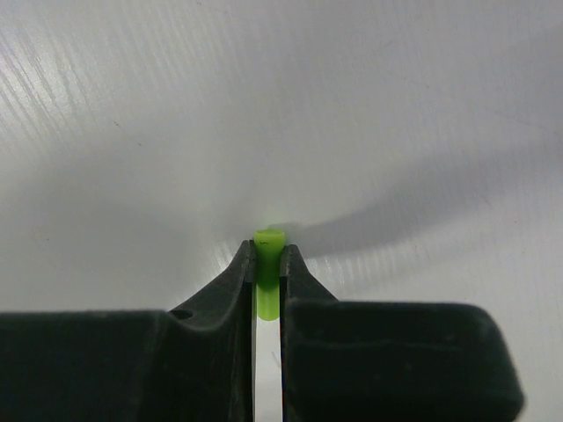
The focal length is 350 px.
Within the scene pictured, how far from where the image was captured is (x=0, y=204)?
0.145 metres

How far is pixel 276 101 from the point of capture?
129 mm

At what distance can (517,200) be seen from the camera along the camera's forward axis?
0.142 meters

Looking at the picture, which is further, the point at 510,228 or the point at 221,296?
the point at 510,228

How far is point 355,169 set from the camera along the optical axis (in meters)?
0.138

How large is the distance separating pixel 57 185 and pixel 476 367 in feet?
0.520

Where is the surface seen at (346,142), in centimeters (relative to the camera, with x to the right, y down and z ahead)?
(2.2, -2.5, 13.4)

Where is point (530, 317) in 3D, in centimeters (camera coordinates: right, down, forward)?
(11.5, 5.2, 16.3)

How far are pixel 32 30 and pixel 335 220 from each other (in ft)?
0.432

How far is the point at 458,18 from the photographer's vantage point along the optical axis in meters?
0.118

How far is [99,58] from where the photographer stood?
12.4cm

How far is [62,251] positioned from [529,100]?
201 mm

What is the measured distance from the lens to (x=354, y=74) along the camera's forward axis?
0.125 meters

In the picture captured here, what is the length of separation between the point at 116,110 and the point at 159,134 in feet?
0.059

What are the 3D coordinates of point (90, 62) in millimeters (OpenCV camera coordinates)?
(-72, -53, 124)

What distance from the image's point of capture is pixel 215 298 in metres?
0.087

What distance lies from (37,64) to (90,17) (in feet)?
0.089

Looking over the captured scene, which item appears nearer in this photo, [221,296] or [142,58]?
[221,296]

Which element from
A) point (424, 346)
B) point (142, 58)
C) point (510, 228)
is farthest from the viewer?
point (510, 228)

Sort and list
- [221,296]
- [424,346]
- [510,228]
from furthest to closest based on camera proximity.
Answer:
[510,228]
[221,296]
[424,346]

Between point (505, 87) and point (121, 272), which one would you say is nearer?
point (505, 87)

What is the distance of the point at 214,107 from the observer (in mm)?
130

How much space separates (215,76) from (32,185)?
0.090 meters
